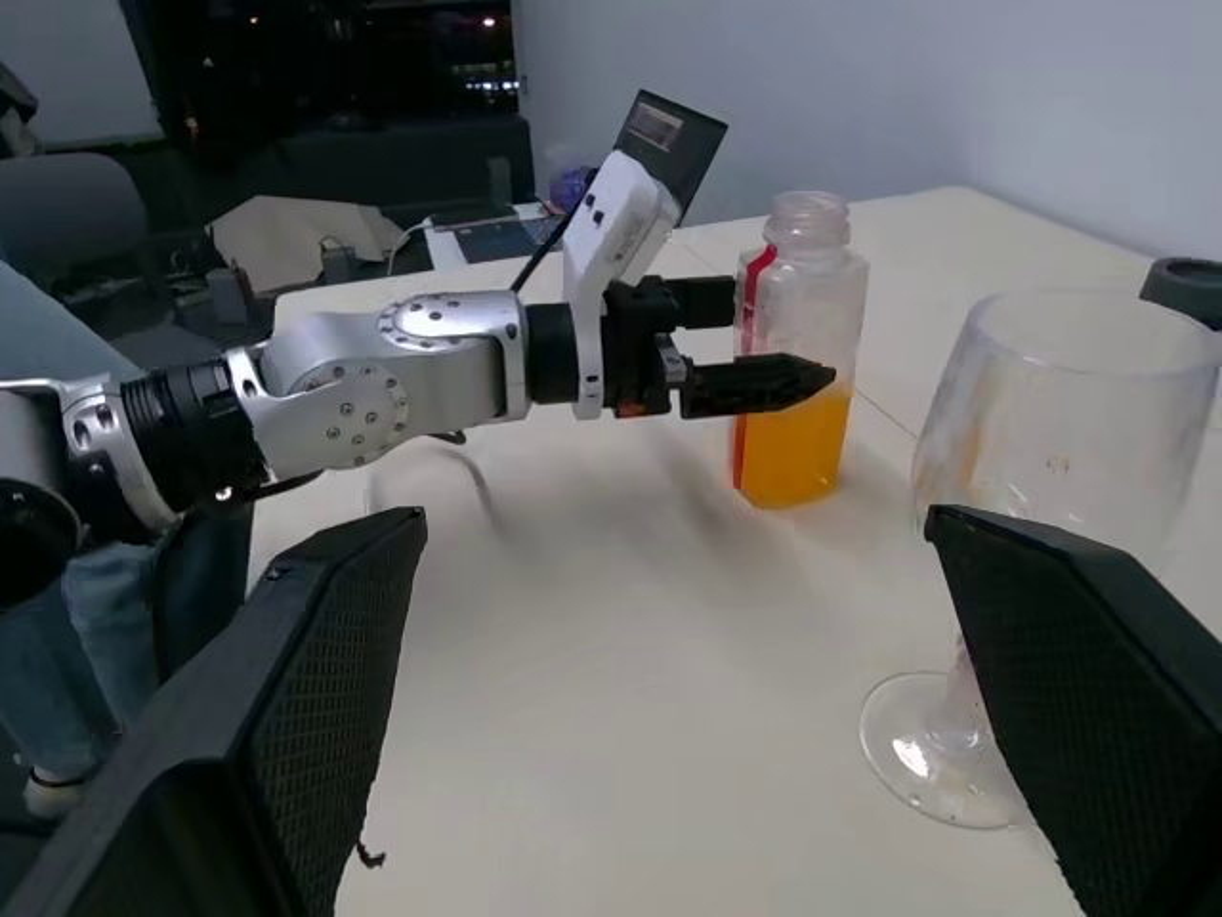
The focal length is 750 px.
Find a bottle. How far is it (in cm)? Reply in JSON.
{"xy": [799, 285], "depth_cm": 33.6}
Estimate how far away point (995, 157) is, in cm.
76.5
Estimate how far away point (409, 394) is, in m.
0.311
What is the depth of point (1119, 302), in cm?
19.2
